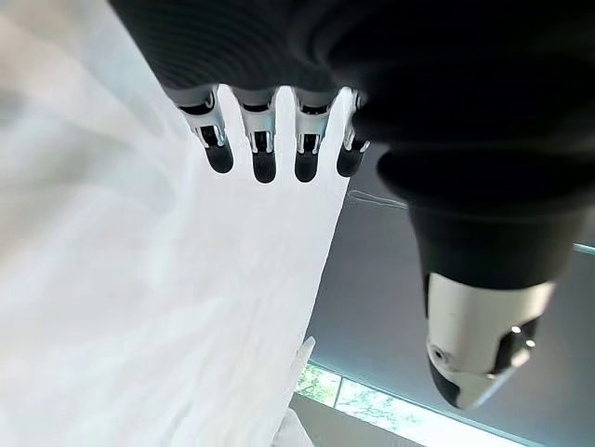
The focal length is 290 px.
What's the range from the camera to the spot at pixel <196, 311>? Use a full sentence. The range from the camera to the spot at pixel <196, 311> is 25.3 centimeters.
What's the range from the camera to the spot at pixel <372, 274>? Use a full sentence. The range from the camera to the spot at pixel <372, 274> is 121.4 centimeters.
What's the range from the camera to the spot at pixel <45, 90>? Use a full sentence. The range from the camera to the spot at pixel <45, 90> is 10.3 centimeters.
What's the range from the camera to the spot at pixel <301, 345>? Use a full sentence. The range from the camera to the spot at pixel <301, 345> is 91.9 centimeters.
